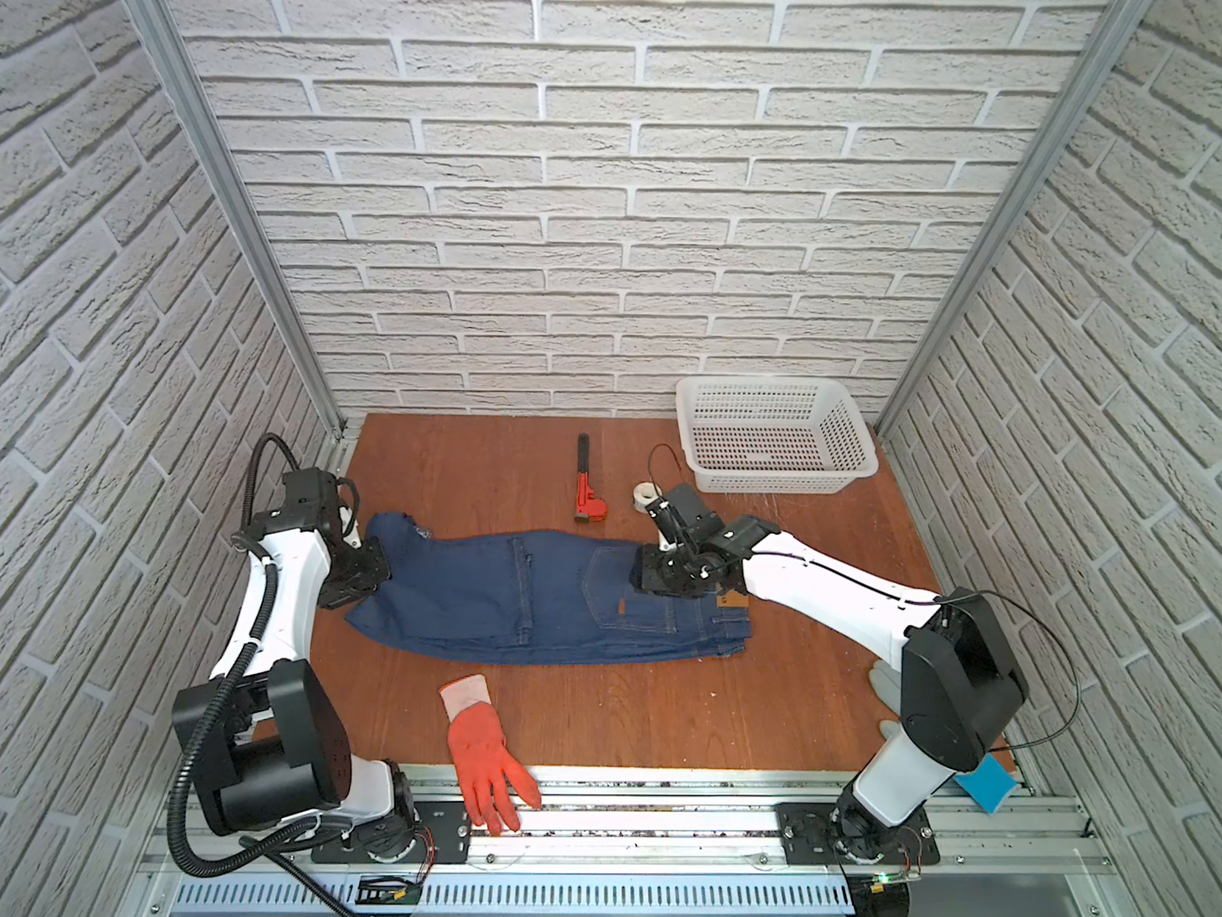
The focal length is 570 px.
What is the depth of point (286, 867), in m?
0.702
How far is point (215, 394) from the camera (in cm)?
86.4
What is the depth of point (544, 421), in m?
1.254
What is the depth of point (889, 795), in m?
0.617
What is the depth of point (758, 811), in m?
0.788
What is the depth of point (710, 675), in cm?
90.2
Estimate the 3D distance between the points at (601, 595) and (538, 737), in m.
0.251
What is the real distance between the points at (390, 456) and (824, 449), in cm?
90.0
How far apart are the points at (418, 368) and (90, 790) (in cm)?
81.2
